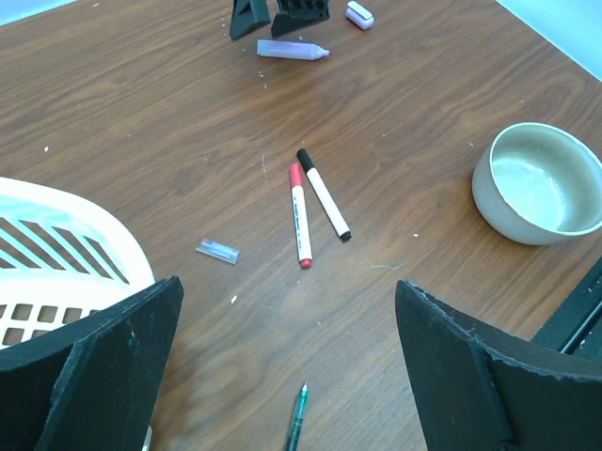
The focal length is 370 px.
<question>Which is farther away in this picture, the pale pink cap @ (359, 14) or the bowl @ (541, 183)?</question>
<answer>the pale pink cap</answer>
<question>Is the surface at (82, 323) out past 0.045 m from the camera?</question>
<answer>yes</answer>
